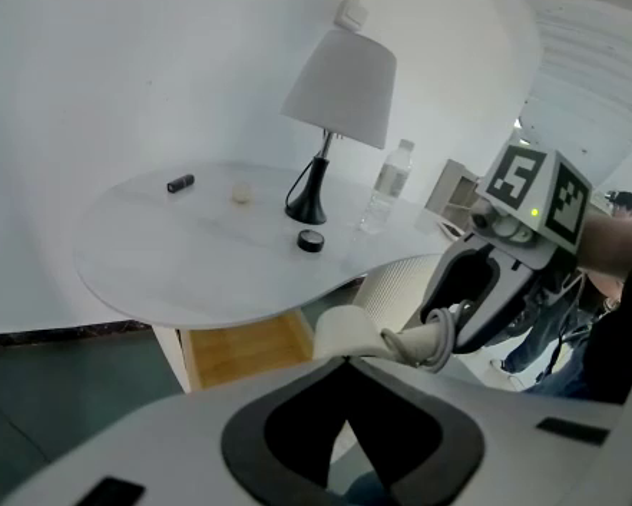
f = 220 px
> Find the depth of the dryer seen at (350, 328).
About 17.9 cm.
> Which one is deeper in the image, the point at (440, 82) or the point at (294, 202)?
The point at (440, 82).
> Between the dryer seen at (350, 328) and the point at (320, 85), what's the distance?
About 35.9 cm.
